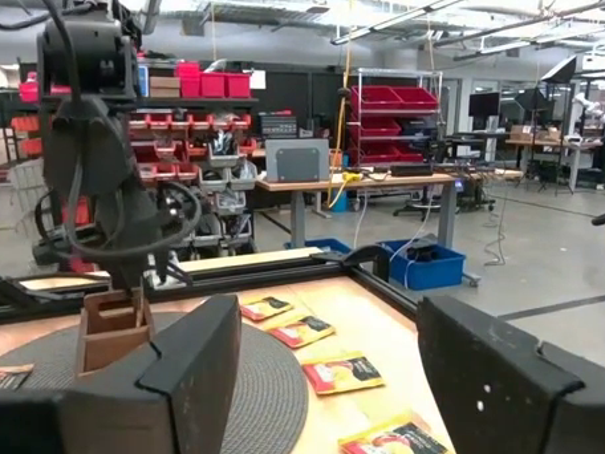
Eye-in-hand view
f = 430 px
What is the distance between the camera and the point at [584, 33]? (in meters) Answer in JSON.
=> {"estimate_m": 4.985}
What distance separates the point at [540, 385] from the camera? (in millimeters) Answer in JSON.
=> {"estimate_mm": 62}
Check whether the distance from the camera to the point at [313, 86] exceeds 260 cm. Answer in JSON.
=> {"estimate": true}
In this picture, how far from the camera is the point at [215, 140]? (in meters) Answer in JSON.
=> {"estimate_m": 2.121}
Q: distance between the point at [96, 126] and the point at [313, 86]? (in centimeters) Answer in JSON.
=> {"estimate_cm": 368.1}
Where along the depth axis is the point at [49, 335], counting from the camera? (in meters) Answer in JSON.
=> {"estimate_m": 0.543}
